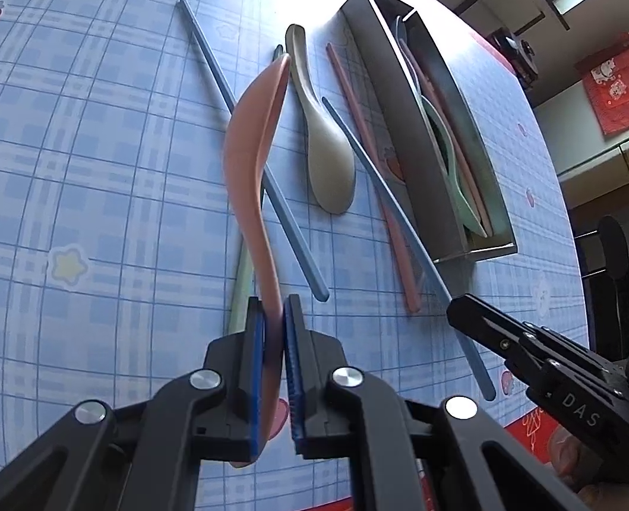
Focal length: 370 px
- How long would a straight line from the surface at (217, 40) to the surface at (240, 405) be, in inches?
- Somewhere around 9.2in.
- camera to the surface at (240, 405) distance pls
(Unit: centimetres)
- It's 7.5cm away.
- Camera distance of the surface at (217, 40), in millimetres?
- About 214mm from the camera.
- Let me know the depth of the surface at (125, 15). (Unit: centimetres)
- It's about 17.6cm away.
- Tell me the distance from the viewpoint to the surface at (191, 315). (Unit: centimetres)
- 16.4cm from the camera.
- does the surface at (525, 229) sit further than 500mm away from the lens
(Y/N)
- N.
